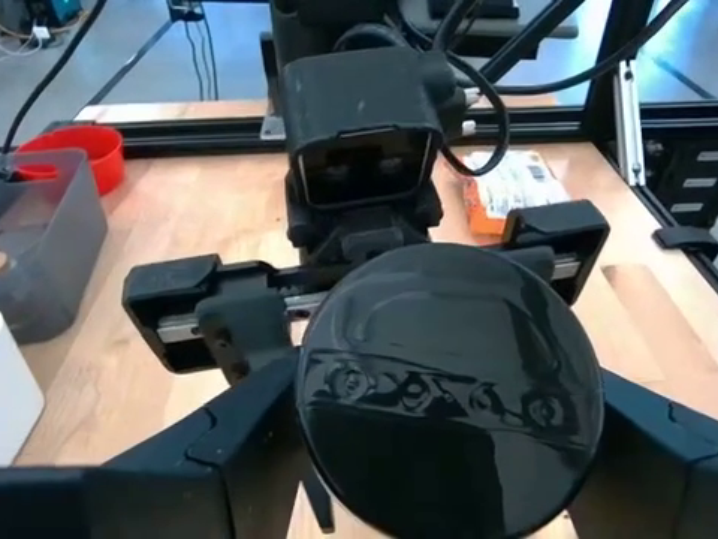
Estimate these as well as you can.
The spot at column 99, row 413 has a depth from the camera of 355 mm.
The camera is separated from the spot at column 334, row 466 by 69 mm.
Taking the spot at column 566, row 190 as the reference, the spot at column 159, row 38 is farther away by 3190 mm.
